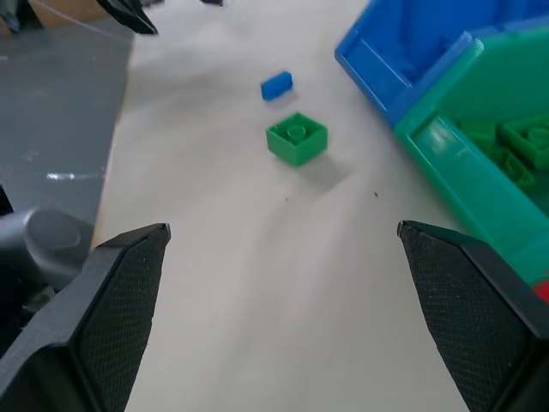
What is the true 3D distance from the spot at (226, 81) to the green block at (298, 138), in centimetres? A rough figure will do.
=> Around 16 cm.
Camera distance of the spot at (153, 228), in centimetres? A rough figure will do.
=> Maybe 9 cm.
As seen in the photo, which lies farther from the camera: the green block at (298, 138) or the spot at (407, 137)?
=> The green block at (298, 138) is the more distant one.
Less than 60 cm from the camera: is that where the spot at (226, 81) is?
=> Yes.
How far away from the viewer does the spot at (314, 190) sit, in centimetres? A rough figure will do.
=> Approximately 24 cm.
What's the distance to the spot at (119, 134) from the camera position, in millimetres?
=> Maybe 313 mm.
